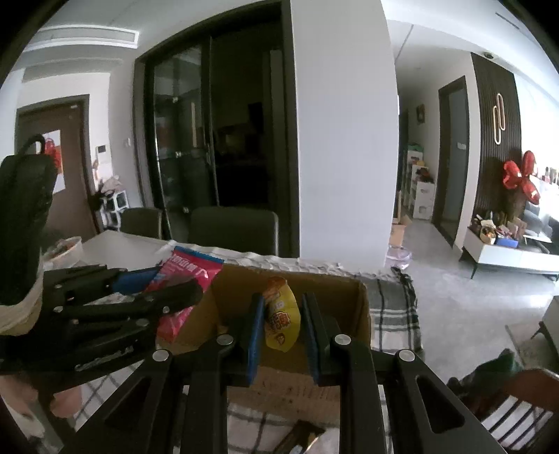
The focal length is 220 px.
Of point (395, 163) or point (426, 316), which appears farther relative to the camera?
point (426, 316)

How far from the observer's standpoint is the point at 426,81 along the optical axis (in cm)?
212.1

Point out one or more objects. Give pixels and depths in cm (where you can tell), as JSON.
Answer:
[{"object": "dark wrapped snack", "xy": [300, 437]}, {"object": "yellow snack packet", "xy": [283, 321], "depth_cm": 10.7}]

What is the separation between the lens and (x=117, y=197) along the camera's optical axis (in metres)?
1.698

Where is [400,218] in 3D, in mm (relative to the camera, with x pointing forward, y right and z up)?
(1679, 1029, 189)

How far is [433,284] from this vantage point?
1.490m

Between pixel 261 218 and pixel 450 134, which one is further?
pixel 450 134

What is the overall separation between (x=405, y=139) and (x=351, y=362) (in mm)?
4507

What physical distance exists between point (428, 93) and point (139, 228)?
163.19 inches

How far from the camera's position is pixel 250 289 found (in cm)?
30.8

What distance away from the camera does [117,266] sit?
59.3 centimetres

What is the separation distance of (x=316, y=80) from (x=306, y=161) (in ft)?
1.674

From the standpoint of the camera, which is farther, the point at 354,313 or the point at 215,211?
the point at 215,211

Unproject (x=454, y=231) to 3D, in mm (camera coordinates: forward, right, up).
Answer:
(2098, 2163, 111)

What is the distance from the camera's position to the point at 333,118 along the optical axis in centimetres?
106.0

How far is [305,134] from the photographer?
3.768ft

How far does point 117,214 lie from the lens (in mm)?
1723

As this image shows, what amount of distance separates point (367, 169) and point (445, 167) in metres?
2.331
